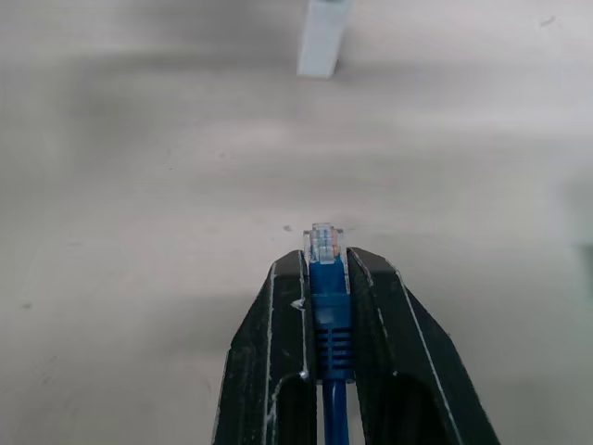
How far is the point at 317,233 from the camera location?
0.323ft

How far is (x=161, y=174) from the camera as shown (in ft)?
0.428

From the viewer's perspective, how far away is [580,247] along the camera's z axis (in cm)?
13.6

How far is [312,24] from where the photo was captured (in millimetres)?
144

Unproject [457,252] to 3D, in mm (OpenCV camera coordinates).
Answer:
(58, 11, 127)

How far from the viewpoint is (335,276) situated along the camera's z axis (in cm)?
8.7

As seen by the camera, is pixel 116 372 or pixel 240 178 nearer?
pixel 116 372

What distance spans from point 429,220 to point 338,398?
0.080 m

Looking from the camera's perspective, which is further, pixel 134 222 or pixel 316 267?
pixel 134 222

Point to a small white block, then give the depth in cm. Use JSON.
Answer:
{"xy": [324, 36], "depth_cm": 14.9}

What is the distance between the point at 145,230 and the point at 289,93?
8.5 centimetres

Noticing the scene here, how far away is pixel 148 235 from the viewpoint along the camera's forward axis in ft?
0.387

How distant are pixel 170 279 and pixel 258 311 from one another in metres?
0.051

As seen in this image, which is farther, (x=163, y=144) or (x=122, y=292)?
(x=163, y=144)

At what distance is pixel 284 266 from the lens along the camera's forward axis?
3.37 inches

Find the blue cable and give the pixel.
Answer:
[326, 288]

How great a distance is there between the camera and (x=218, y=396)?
0.308 ft

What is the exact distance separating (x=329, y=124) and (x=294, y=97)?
0.067ft

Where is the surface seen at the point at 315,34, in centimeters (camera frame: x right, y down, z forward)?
(1.0, -7.7, 14.9)
